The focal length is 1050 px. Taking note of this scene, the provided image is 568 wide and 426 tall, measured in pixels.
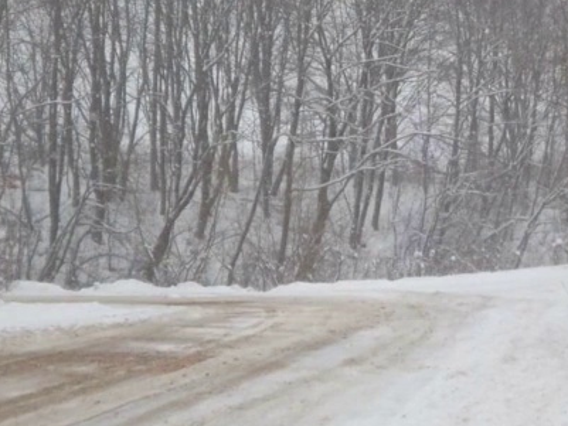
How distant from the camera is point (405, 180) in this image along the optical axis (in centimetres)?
3860

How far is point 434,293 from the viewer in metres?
18.0

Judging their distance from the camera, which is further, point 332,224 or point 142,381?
point 332,224

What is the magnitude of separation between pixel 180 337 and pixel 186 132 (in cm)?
2528

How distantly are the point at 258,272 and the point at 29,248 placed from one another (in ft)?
22.3

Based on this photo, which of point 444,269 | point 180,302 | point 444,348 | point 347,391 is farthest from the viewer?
point 444,269

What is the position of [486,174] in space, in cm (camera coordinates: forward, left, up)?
(3764, -730, 136)

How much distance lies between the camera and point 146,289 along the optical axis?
23.5m

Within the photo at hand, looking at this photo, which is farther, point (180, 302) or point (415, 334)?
point (180, 302)

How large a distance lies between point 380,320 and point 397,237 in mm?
24036

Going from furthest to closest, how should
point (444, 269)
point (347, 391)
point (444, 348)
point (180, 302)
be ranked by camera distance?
1. point (444, 269)
2. point (180, 302)
3. point (444, 348)
4. point (347, 391)

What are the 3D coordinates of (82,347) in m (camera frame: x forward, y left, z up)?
(9.87, 1.68, -1.16)

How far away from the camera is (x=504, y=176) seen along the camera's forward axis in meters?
38.3

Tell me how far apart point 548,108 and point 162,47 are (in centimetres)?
1357

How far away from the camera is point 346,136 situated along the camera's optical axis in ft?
111

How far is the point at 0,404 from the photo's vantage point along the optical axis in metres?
6.82

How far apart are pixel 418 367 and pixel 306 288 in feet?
42.1

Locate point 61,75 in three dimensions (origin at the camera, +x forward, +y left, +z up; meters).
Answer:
(36.05, 6.93, 4.48)

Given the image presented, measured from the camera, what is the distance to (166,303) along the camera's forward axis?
684 inches

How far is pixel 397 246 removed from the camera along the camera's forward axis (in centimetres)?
3479

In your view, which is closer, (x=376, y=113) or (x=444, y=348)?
(x=444, y=348)

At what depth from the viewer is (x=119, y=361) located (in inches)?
346

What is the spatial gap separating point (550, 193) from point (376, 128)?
679 cm
